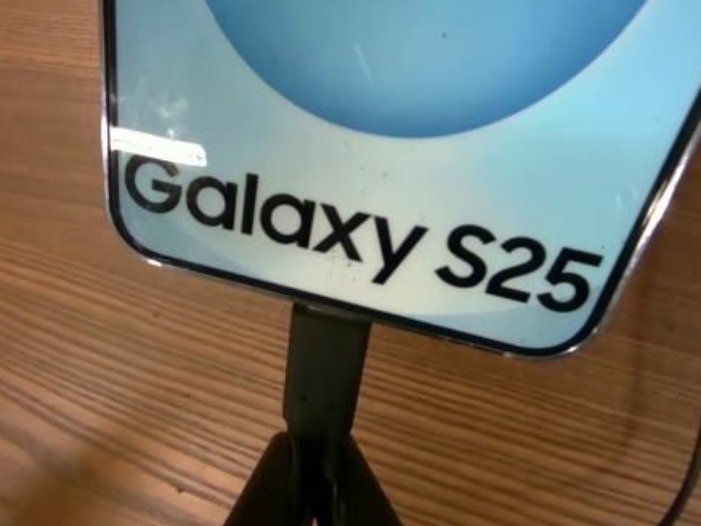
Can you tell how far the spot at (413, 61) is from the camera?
2 inches
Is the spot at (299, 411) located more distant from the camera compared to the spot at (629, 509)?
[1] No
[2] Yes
1
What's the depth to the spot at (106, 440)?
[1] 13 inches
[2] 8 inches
1
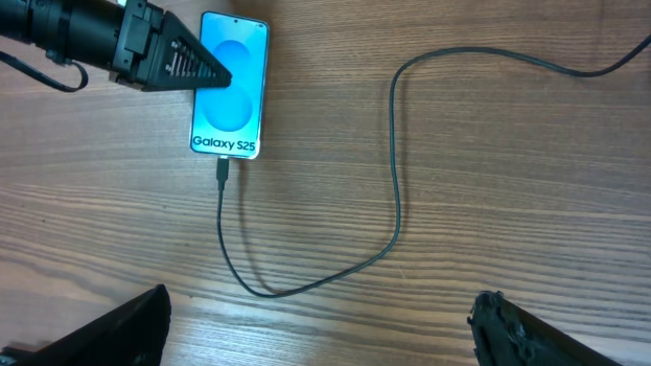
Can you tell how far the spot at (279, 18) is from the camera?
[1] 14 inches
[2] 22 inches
1
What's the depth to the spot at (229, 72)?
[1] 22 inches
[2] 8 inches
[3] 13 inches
3
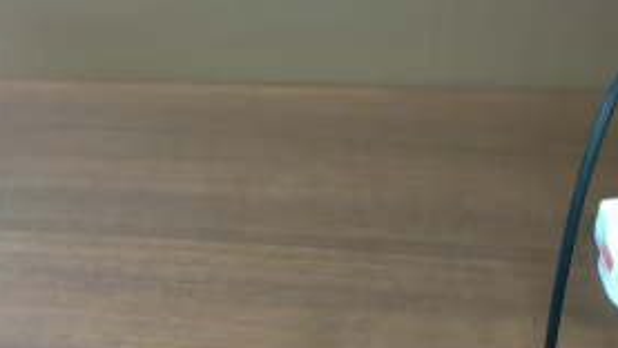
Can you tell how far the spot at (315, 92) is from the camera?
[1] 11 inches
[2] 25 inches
2
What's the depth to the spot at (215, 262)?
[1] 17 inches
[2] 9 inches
1
